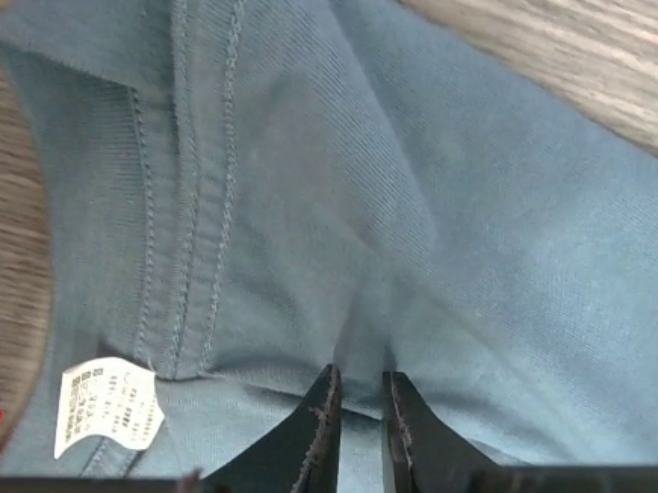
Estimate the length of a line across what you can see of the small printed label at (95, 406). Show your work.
Physical span ≈ 2.5 cm
Edge pixels: (60, 409), (156, 401)
Span in pixels = √((156 - 60)² + (409 - 401)²) = 96 px
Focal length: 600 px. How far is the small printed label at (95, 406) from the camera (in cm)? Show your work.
Depth = focal length · physical span / span in pixels = 600 · 2.5 / 96 = 15.6 cm
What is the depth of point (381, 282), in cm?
14.0
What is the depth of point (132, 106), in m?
0.12
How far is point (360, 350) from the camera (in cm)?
14.9
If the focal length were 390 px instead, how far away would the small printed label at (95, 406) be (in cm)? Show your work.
Depth = focal length · physical span / span in pixels = 390 · 2.5 / 96 = 10.2 cm
